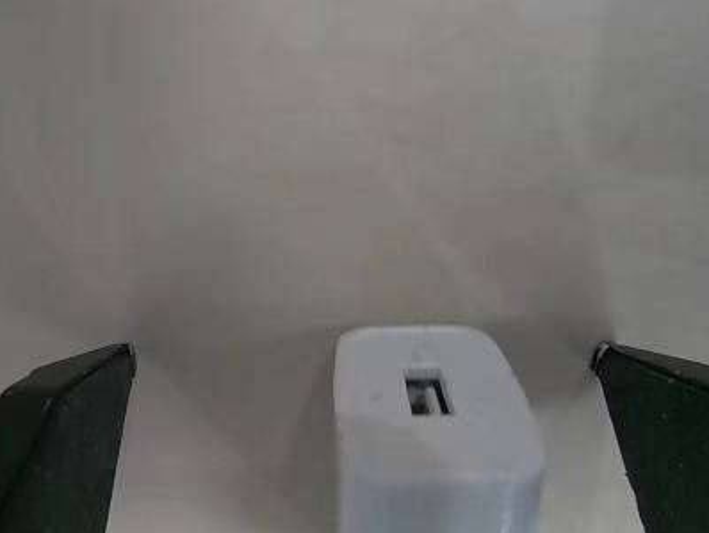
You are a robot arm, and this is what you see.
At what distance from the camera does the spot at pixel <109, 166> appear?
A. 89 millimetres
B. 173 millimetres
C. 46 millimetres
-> A.
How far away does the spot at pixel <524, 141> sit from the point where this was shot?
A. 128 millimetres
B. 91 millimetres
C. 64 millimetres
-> B.
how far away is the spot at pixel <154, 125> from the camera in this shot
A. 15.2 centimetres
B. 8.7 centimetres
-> B.
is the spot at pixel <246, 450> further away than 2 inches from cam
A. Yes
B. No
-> A.
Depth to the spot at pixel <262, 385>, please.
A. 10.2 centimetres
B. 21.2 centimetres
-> A.
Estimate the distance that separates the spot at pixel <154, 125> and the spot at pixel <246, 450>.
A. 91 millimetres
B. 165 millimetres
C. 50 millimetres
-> C.
